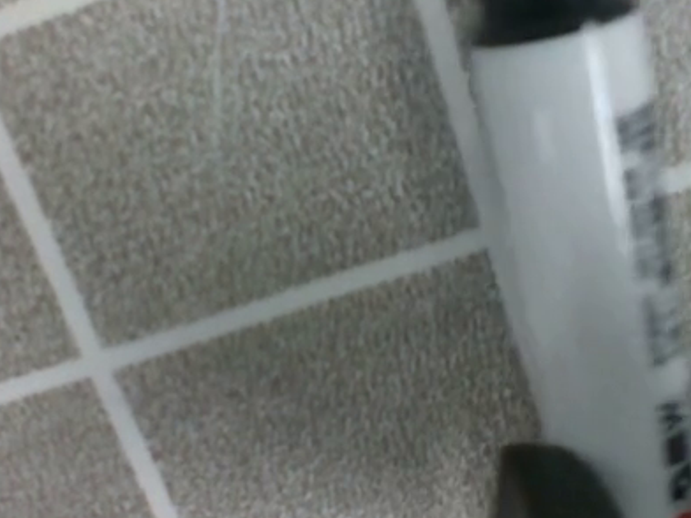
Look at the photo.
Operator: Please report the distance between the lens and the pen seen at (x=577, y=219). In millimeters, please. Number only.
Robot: 99
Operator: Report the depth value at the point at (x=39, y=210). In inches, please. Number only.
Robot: 4.5
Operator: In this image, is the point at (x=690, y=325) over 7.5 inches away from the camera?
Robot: No
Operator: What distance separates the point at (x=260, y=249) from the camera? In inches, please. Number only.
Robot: 4.6
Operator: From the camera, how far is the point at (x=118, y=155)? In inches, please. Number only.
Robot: 4.5
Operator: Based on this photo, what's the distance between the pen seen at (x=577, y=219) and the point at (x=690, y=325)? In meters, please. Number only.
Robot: 0.030
